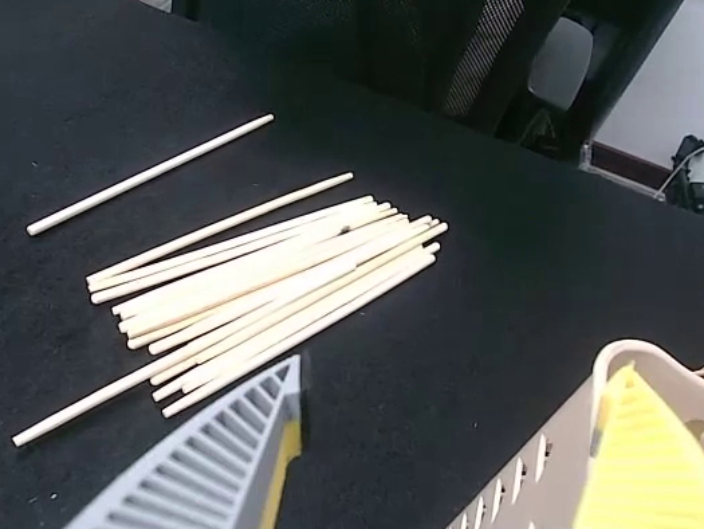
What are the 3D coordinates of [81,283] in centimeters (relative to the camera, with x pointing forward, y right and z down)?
(35.0, -15.6, 1.1)

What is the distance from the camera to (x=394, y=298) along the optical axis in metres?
0.389

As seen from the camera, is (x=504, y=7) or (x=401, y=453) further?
(x=504, y=7)

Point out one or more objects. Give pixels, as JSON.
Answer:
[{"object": "basket wall", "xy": [514, 509]}]

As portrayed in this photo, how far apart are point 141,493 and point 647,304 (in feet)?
1.371

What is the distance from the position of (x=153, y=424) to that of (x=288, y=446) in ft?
0.686

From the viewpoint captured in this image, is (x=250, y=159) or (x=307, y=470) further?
(x=250, y=159)

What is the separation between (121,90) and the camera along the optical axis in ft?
1.579

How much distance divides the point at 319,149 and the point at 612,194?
251 mm

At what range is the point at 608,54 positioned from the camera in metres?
1.054

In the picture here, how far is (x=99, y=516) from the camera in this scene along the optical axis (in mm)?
85

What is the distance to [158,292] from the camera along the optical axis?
1.169ft

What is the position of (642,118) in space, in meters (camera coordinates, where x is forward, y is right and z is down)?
(1.597, 0.763, -0.382)

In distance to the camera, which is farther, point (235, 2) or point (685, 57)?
point (685, 57)

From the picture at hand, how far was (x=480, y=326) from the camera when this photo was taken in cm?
38.6

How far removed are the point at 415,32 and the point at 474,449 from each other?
0.457 meters

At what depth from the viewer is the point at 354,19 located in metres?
0.638

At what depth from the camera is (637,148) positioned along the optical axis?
5.427 feet
